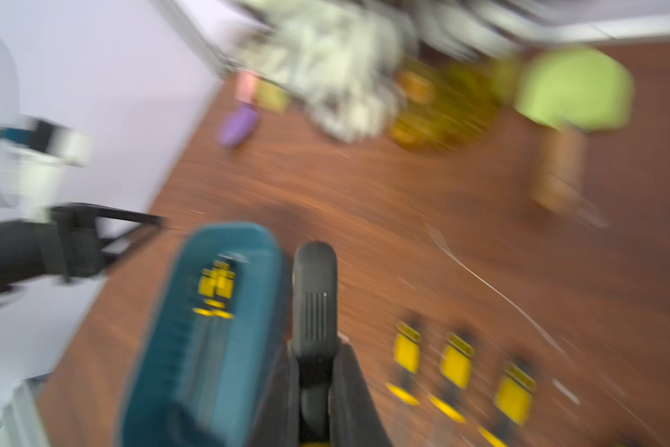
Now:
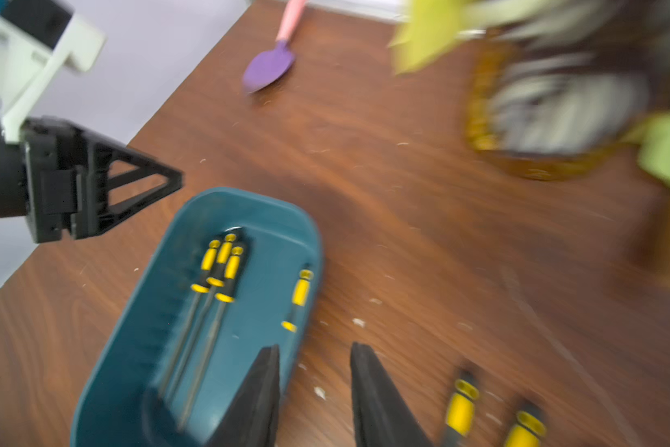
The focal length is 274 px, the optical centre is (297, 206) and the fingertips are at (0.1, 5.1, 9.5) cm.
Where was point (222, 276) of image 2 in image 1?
[220, 297]
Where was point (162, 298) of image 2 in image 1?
[173, 325]
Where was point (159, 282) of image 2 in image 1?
[169, 312]
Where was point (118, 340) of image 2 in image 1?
[145, 368]
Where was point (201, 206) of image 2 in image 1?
[193, 245]
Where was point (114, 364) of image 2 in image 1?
[141, 383]
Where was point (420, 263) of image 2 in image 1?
[366, 244]
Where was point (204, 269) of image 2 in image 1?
[202, 295]
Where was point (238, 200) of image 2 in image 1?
[219, 233]
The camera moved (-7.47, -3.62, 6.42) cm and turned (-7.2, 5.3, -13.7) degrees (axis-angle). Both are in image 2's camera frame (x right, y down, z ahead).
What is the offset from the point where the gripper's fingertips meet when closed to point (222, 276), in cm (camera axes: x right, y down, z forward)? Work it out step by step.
Match in image 1: (220, 297)
Lens distortion: small
With the camera's turn undone = (220, 297) rotated by (7.2, -5.3, 13.7) degrees = (179, 239)
Disparity in x = 179 - 222 = -43 px
Pixels from centre = 179 - 297 = -118 px
Depth = (focal length · move right - pixels from centre · move ahead) / disparity = (274 · (-7.47) - (-118) · 6.42) / (-43) = (-2046.78 - (-757.56)) / (-43) = -1289.22 / (-43) = 30.0 cm
Right of the camera ≈ -8.2 cm
Down from the camera ≈ 7.2 cm
From the fingertips = (right, down, depth) - fingertips = (-8.2, 7.2, 30.0) - (0.1, 5.1, 9.5) = (-8.3, 2.1, 20.5) cm
Would closing now pinch that exact spot? no
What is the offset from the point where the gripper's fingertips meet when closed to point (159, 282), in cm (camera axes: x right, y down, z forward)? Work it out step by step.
Match in image 1: (169, 312)
Lens distortion: small, but non-square pixels can throw off triangulation
Estimated depth ≈ 28.5 cm
Right of the camera ≈ -14.4 cm
Down from the camera ≈ 7.4 cm
From the fingertips = (right, down, depth) - fingertips = (-14.4, 7.4, 28.5) - (0.1, 5.1, 9.5) = (-14.5, 2.3, 19.0) cm
Would closing now pinch that exact spot? no
